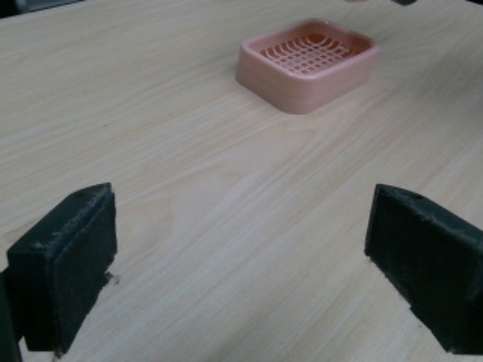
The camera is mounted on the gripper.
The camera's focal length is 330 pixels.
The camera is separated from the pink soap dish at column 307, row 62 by 31.0 centimetres.
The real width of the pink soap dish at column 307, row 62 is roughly 12.9 centimetres.
